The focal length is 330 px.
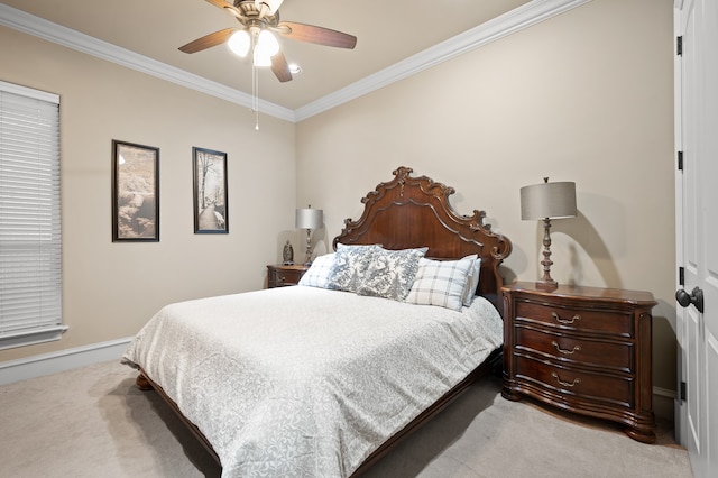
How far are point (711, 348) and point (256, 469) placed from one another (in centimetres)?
164

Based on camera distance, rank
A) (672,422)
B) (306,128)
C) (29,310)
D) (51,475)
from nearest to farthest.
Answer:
(51,475) < (672,422) < (29,310) < (306,128)

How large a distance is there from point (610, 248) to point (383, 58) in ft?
8.69

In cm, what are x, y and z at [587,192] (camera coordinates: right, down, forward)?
(166, -34, 240)

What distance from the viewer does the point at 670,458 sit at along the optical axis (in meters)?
1.68

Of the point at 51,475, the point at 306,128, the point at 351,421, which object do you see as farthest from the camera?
the point at 306,128

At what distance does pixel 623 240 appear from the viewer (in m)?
2.26

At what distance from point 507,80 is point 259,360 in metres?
2.86

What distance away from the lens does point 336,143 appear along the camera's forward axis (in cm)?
417

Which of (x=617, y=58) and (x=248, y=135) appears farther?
(x=248, y=135)

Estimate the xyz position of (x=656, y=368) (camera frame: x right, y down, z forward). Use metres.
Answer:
(1.94, 0.84, 2.14)

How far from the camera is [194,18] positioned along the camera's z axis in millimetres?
2678

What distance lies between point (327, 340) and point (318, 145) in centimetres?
333

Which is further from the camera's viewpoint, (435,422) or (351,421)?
(435,422)

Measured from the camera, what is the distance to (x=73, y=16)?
2676 mm

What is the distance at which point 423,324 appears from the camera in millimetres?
1983

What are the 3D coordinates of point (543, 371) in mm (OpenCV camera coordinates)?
(1209, 871, 2156)

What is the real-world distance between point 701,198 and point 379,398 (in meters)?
1.57

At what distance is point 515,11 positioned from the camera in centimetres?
265

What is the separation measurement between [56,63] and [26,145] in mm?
775

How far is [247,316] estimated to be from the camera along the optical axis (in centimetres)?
205

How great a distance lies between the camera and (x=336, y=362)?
1413 millimetres

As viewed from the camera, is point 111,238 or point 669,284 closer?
point 669,284
